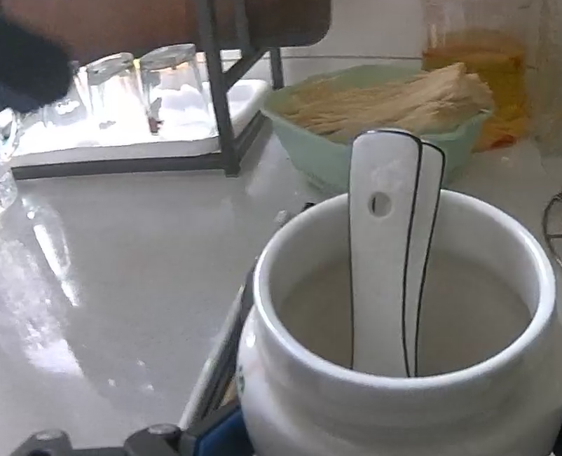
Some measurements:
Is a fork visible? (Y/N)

N.

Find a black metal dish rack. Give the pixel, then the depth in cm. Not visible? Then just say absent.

column 204, row 6, 34.9 centimetres

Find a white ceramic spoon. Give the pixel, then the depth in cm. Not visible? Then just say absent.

column 386, row 237, 11.5 centimetres

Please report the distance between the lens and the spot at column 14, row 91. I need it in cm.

11.2

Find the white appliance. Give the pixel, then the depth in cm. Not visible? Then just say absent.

absent

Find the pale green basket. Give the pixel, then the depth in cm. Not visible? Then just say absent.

column 323, row 153, 32.5 centimetres

